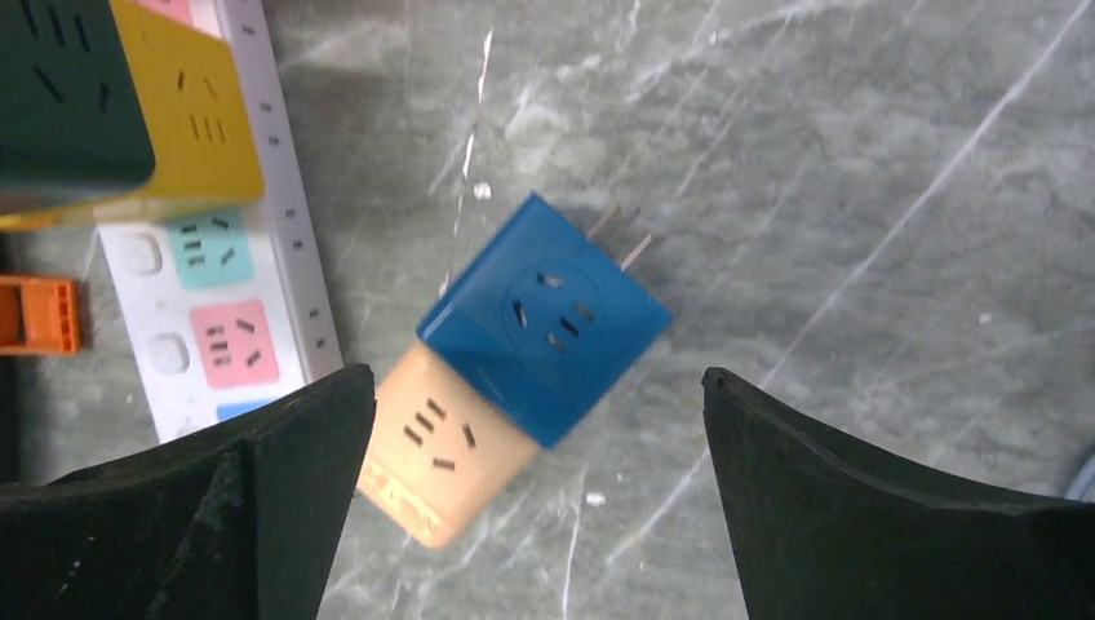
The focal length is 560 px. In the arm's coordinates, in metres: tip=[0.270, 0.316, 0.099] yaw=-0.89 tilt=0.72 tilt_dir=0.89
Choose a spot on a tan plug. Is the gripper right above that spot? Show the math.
Tan plug: at (446, 455)
Spot straight below the gripper: (553, 354)
Offset right in the picture: about -0.038 m
Offset up in the picture: about -0.039 m
Picture right, in the arm's axes = (cos(yaw), sin(yaw)) = (cos(-0.89), sin(-0.89)) = (0.629, -0.777)
Picture up, in the arm's axes = (-sin(yaw), cos(yaw)) = (0.777, 0.629)
Move = offset right * picture right + offset up * picture up = -0.038 * (0.629, -0.777) + (-0.039) * (0.777, 0.629) = (-0.054, 0.005) m
Goal = tip + move = (0.270, 0.316) + (-0.054, 0.005) = (0.216, 0.321) m
Distance to move = sqrt((-0.054)^2 + 0.005^2) = 0.054 m
Lined up (within 0.02 m)? 0.054 >= 0.02, so no
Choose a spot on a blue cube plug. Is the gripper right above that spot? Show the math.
Blue cube plug: at (545, 322)
Spot straight below the gripper: (553, 354)
Offset right in the picture: about -0.002 m
Offset up in the picture: about 0.010 m
Picture right, in the arm's axes = (cos(yaw), sin(yaw)) = (cos(-0.89), sin(-0.89)) = (0.629, -0.777)
Picture up, in the arm's axes = (-sin(yaw), cos(yaw)) = (0.777, 0.629)
Move = offset right * picture right + offset up * picture up = -0.002 * (0.629, -0.777) + 0.010 * (0.777, 0.629) = (0.007, 0.008) m
Goal = tip + move = (0.270, 0.316) + (0.007, 0.008) = (0.277, 0.324) m
Distance to move = sqrt(0.007^2 + 0.008^2) = 0.011 m
Lined up (within 0.02 m)? 0.011 < 0.02, so yes
